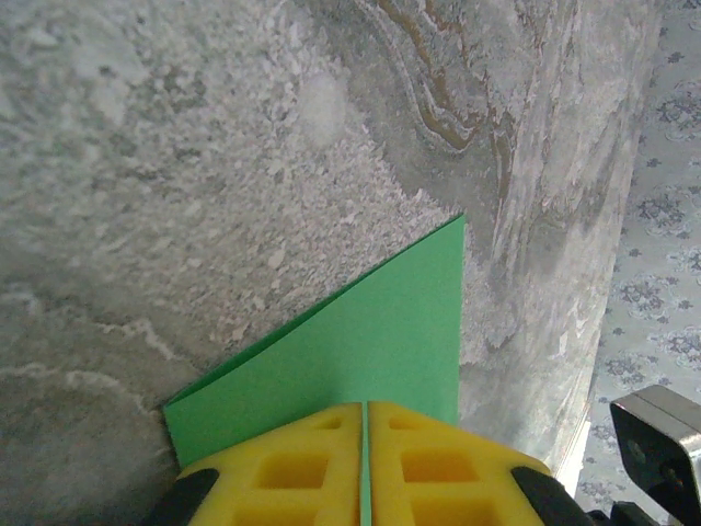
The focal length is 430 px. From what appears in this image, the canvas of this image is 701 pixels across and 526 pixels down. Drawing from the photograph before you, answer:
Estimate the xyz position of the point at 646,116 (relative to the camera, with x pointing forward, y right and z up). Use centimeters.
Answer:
(50.8, 34.8, 17.6)

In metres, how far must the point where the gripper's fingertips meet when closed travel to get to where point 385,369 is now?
0.019

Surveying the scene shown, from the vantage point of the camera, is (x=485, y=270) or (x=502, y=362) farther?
(x=502, y=362)

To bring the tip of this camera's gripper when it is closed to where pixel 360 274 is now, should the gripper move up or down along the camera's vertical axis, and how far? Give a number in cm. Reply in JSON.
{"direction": "up", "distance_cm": 3.3}

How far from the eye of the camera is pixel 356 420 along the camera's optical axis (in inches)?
3.11

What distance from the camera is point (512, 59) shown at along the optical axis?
136 mm

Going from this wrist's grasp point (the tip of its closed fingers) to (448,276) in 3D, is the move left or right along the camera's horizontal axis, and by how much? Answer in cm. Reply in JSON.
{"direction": "right", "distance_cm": 2.7}

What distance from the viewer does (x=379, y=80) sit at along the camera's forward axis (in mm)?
85

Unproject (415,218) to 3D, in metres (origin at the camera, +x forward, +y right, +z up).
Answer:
(0.108, 0.015, 0.011)

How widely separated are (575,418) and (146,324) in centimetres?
54.2

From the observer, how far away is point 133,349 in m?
0.056

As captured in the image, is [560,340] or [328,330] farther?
[560,340]

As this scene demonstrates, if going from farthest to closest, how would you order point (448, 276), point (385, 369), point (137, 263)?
point (448, 276) → point (385, 369) → point (137, 263)

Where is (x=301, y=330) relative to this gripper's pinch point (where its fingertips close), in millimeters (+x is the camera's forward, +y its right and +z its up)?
(-12, -11, 22)

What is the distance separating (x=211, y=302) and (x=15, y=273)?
0.082ft

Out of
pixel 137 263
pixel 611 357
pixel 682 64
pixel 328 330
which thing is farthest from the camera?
pixel 611 357

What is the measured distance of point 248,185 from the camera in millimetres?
65

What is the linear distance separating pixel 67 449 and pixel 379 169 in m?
0.071

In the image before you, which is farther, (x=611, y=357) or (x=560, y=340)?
(x=611, y=357)

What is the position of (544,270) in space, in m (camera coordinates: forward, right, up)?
(0.227, 0.100, -0.003)

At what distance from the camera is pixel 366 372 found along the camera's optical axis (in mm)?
102

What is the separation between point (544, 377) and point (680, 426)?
0.410ft

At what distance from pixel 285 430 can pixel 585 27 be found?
8.64 inches

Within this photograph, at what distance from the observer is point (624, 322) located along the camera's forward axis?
0.590m

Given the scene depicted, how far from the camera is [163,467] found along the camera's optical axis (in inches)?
2.49

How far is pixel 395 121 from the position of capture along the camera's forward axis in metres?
0.093

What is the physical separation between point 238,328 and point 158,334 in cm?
1.4
